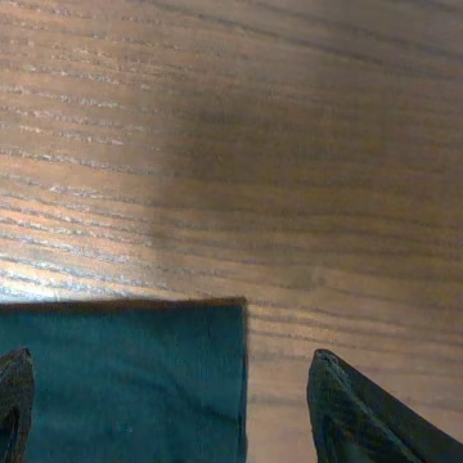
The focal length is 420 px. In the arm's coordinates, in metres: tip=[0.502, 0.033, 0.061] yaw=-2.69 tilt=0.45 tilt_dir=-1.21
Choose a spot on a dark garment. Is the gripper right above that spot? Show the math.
Dark garment: at (140, 367)
Spot straight below the gripper: (162, 321)
Offset right in the image ≈ -0.009 m
Offset up in the image ≈ -0.019 m
Image right, in the arm's axes = (cos(yaw), sin(yaw)) = (cos(-2.69), sin(-2.69)) = (-0.900, -0.436)
Image up, in the arm's axes = (-sin(yaw), cos(yaw)) = (0.436, -0.900)
Move = offset right · image right + offset up · image up = -0.009 · (-0.900, -0.436) + (-0.019) · (0.436, -0.900) = (0.000, 0.021) m
Target = tip + move = (0.502, 0.033) + (0.000, 0.021) = (0.502, 0.054) m
Distance to move = √(0.000² + 0.021²) = 0.021 m
Lined up (within 0.02 m)? 0.021 ≥ 0.02, so no
